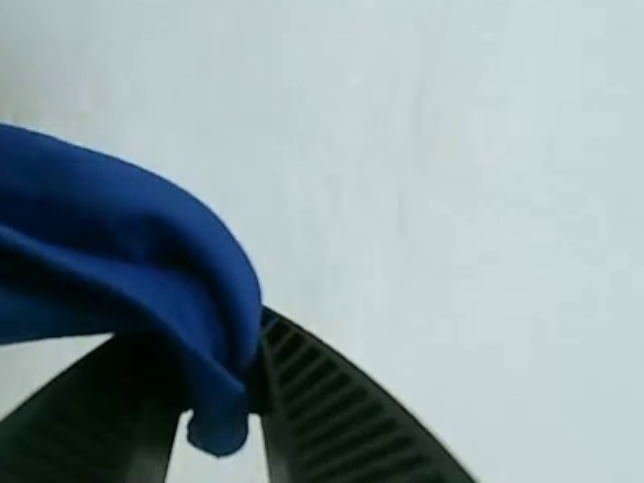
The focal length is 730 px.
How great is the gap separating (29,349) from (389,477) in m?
0.171

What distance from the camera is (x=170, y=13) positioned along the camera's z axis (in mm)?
235

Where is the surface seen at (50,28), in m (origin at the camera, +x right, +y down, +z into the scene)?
(-0.087, -0.069, 0.227)

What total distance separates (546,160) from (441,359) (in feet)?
0.263

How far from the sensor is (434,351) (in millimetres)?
259

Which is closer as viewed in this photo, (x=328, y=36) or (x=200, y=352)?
(x=200, y=352)

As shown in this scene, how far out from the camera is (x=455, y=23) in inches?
10.15

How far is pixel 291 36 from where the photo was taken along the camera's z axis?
0.244 meters

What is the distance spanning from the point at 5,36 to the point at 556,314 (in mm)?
210

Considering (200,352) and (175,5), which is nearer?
(200,352)

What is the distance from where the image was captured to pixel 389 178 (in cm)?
25.4

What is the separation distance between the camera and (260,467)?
246 mm

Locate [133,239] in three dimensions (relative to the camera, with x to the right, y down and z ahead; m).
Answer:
(-0.032, 0.000, 0.122)

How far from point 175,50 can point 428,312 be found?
4.89 inches

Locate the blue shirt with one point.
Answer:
(21, 233)

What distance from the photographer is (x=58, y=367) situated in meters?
0.231

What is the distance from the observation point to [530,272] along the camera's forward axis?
0.266 metres
